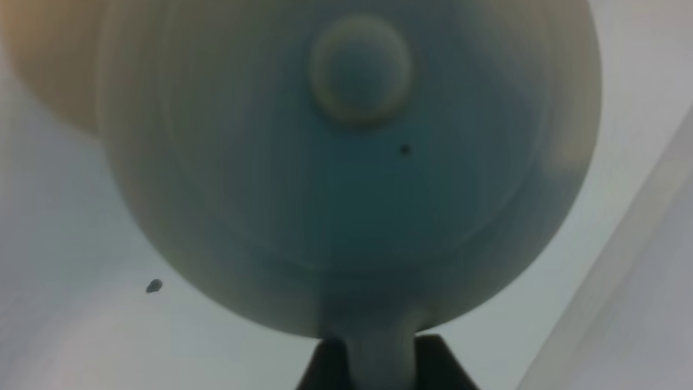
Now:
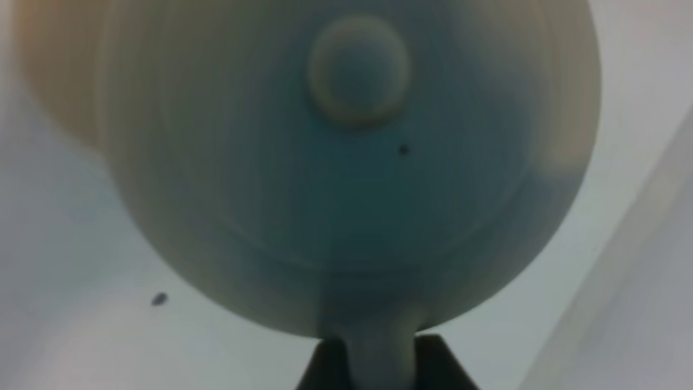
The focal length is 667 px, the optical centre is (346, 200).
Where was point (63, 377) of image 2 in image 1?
[57, 366]
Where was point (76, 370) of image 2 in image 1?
[70, 359]
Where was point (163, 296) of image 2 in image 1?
[158, 283]
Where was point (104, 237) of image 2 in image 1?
[98, 224]
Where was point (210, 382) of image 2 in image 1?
[207, 373]
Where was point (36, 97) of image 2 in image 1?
[25, 79]
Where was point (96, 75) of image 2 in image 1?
[85, 56]
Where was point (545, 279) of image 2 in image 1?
[548, 272]
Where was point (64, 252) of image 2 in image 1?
[57, 239]
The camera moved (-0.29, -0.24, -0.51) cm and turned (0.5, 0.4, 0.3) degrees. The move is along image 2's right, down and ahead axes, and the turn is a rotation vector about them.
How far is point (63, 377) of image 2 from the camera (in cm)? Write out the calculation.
In image 1: (57, 366)
Lens distortion: small
Without the rotation = (57, 366) rotated by (-0.5, -0.4, -0.3) degrees = (52, 374)
Parallax in x = 52 - 63 = -11 px
Pixels from centre = 52 - 346 = -294 px
Depth = (focal length · move right - pixels from centre · move ahead) / parallax = (667 · (-0.29) - (-294) · (-0.51)) / (-11) = (-193.43 - 149.94) / (-11) = -343.37 / (-11) = 31.2 cm
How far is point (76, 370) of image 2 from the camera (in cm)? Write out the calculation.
In image 1: (70, 359)
Lens distortion: small
Without the rotation = (70, 359) rotated by (-0.5, -0.4, -0.3) degrees = (65, 367)
Parallax in x = 65 - 76 = -11 px
Pixels from centre = 65 - 346 = -281 px
Depth = (focal length · move right - pixels from centre · move ahead) / parallax = (667 · (-0.29) - (-281) · (-0.51)) / (-11) = (-193.43 - 143.31) / (-11) = -336.74 / (-11) = 30.6 cm
